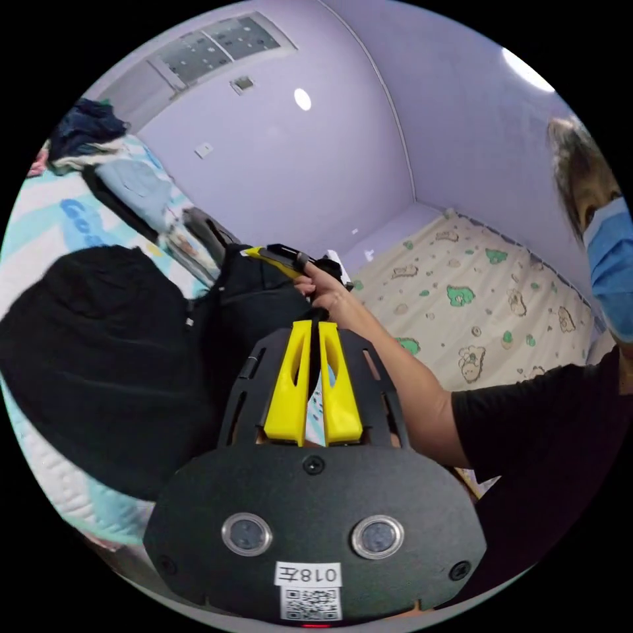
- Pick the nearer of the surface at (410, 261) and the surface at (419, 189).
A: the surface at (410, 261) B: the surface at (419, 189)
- A
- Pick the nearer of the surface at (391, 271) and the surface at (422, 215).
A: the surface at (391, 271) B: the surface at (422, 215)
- A
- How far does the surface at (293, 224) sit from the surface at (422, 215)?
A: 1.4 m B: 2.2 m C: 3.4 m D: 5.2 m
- B
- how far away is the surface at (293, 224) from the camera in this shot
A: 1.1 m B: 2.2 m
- B
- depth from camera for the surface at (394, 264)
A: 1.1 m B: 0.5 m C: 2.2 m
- C
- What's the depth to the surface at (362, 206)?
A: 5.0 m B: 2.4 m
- B
